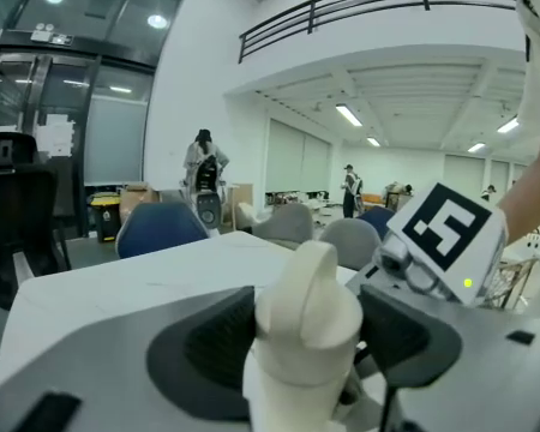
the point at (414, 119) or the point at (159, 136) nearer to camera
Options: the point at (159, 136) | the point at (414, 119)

the point at (159, 136)

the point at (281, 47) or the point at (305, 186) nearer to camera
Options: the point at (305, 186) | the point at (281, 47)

the point at (281, 47)

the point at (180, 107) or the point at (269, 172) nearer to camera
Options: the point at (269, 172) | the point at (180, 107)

the point at (180, 107)

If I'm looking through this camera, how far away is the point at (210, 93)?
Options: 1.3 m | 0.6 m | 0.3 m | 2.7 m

2.7 m

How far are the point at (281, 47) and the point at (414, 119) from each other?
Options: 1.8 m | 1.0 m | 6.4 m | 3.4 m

3.4 m

